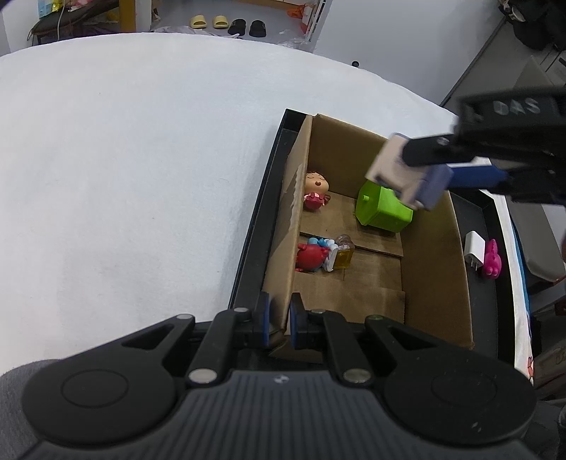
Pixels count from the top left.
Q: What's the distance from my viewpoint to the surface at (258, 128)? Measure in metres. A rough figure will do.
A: Depth: 0.34 m.
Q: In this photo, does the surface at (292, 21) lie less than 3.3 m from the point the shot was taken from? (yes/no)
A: yes
